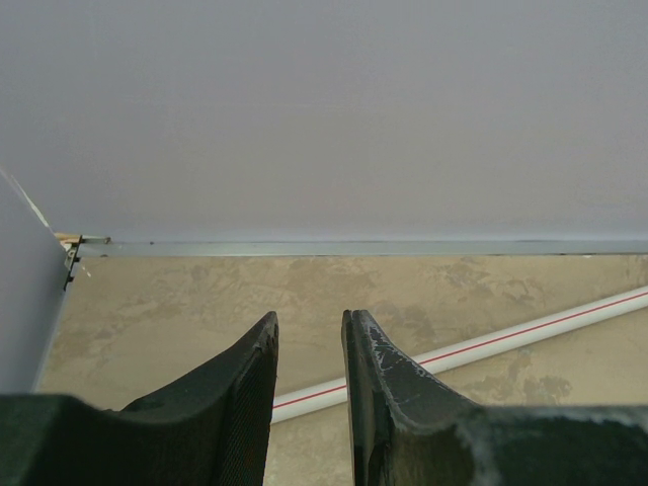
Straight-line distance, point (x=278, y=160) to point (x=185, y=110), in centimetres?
10.7 centimetres
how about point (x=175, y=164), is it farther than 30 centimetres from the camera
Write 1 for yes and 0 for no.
1
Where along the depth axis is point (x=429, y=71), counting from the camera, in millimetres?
395 millimetres
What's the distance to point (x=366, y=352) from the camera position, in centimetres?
10.5 centimetres
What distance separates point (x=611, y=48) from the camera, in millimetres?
380 millimetres
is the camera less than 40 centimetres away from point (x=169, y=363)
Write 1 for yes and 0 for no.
0
